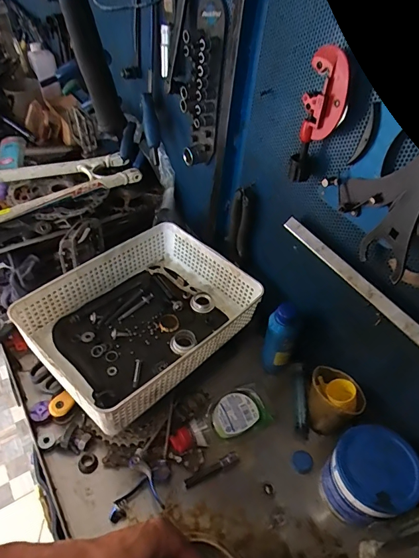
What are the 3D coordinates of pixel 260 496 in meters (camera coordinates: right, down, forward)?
(0.071, 0.303, 0.543)

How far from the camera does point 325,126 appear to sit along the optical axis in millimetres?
446

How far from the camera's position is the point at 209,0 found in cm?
55.6

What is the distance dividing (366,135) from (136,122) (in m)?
0.571

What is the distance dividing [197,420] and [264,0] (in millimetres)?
566

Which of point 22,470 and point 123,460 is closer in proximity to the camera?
point 123,460

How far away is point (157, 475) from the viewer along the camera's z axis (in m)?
0.523

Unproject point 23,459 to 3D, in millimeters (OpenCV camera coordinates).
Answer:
(-628, 610, 1319)

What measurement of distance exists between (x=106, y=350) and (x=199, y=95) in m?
0.430

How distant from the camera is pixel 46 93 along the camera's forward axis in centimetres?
115.8

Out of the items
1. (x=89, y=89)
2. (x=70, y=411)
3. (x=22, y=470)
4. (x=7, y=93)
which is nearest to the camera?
(x=89, y=89)

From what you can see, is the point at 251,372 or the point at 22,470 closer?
the point at 251,372

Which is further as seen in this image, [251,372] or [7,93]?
[7,93]

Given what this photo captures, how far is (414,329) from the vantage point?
0.434m

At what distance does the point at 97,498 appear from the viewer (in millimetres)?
518

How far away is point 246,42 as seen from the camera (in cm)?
52.3

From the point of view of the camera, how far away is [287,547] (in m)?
0.501

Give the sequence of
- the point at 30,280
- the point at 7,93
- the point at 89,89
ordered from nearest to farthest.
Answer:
the point at 89,89 → the point at 30,280 → the point at 7,93

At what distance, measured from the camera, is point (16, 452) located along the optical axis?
4.377 ft

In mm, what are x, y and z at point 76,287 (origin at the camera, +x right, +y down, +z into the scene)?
(-224, 14, 660)

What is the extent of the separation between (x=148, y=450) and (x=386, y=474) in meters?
0.310

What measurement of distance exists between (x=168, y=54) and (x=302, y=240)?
39.9 cm

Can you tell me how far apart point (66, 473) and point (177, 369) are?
0.208m
